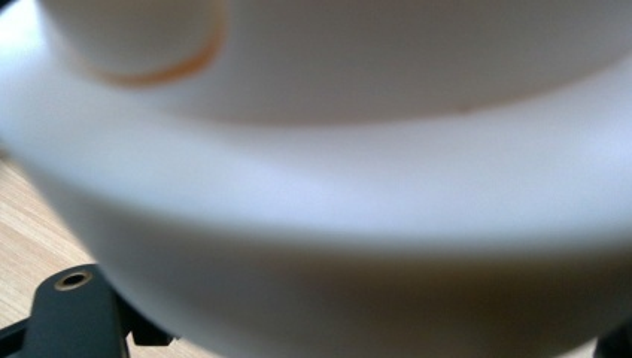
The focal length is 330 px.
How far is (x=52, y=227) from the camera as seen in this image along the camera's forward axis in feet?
0.728

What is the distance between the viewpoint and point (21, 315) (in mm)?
177

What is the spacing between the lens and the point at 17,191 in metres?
0.249

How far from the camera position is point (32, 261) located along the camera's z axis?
0.667 feet

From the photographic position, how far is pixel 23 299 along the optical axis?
0.603 ft
